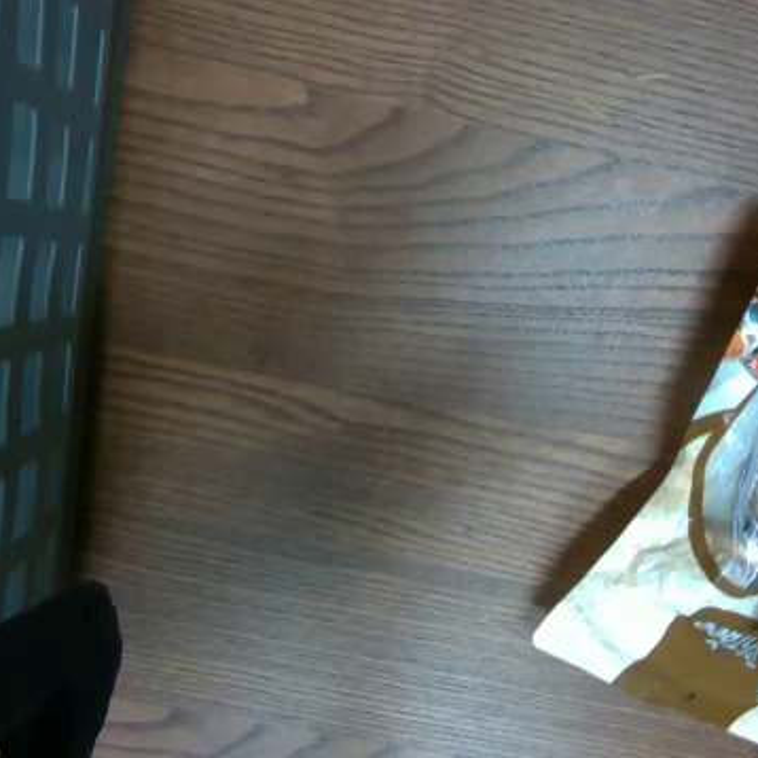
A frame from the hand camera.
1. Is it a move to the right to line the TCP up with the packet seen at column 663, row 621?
Yes
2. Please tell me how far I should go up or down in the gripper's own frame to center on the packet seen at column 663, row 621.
15.1 centimeters down
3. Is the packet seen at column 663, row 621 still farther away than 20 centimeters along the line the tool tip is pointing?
No
